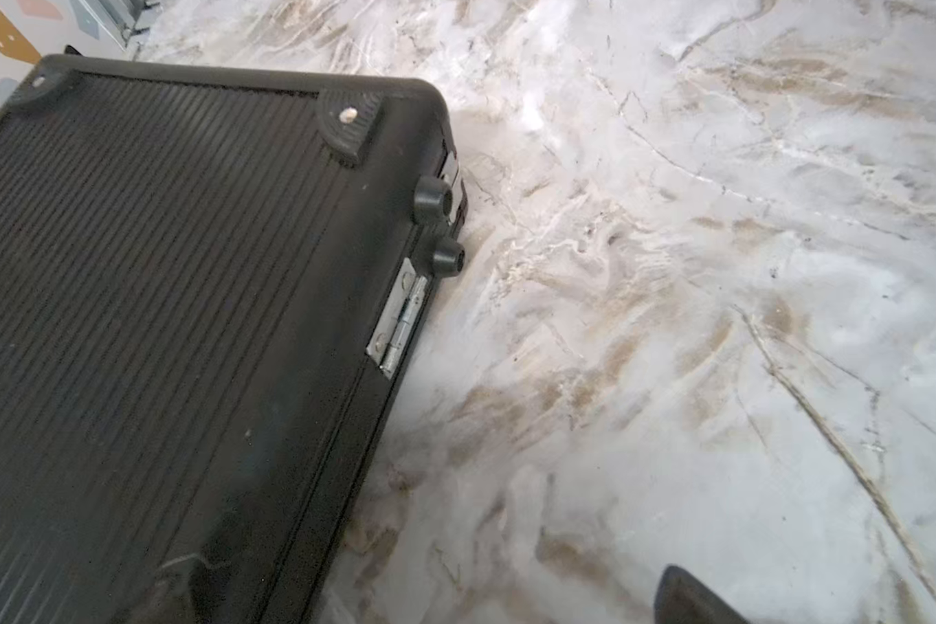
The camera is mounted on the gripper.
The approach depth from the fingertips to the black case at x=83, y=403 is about 4.4 cm.
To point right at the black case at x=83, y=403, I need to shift 9.4 cm to the left and 1.3 cm up.
